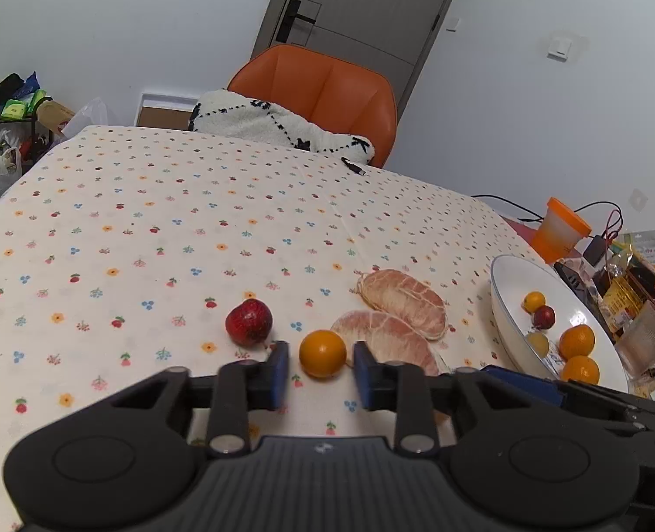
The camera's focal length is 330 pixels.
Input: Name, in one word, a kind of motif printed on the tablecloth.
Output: Flowers
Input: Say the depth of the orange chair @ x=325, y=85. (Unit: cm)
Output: 83.1 cm.
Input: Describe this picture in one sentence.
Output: A black gripper is held over a table with a patterned cloth, near some small round fruit, two pinkish oval pieces and a white dish, with a chair and a door behind.
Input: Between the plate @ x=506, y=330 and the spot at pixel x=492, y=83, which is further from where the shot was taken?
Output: The spot at pixel x=492, y=83.
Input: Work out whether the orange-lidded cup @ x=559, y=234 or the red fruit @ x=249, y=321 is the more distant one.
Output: The orange-lidded cup.
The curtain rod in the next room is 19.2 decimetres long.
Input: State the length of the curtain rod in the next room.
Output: 19.2 decimetres
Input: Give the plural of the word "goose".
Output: Geese
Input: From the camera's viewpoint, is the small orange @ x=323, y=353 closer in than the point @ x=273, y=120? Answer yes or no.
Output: Yes.
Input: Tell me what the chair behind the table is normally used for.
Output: It is used for sitting on.
